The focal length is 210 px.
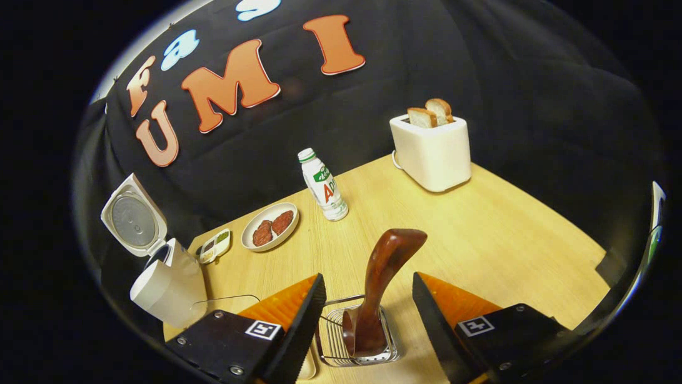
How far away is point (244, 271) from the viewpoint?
1.415 feet

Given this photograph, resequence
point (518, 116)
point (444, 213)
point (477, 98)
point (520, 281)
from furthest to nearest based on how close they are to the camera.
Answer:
point (477, 98)
point (518, 116)
point (444, 213)
point (520, 281)

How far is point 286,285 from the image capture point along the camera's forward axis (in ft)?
1.131

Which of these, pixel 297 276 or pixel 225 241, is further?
pixel 225 241

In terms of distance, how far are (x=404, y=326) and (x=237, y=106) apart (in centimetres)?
81.1

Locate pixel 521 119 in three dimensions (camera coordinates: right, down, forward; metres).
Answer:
(0.625, -0.293, 0.439)

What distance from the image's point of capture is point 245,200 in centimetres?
79.4

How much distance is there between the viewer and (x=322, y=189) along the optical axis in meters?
0.426

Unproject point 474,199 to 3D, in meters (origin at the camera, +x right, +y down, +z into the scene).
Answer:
(0.263, 0.018, 0.334)

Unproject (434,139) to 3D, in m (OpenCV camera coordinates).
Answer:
(0.165, -0.107, 0.320)

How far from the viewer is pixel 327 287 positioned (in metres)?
0.309

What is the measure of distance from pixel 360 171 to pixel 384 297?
0.476m

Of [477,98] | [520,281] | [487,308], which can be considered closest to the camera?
[487,308]

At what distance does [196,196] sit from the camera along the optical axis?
29.62 inches

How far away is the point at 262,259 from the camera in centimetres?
44.8

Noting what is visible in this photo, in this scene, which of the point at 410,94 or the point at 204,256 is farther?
the point at 410,94

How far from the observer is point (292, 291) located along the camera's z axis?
4.54 inches

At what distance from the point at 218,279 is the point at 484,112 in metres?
1.138

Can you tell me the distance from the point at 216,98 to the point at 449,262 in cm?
85.9

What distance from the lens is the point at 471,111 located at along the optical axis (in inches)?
25.42

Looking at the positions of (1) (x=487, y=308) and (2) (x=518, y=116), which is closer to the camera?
(1) (x=487, y=308)

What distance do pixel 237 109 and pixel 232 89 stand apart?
0.301 ft

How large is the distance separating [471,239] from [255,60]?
831 millimetres
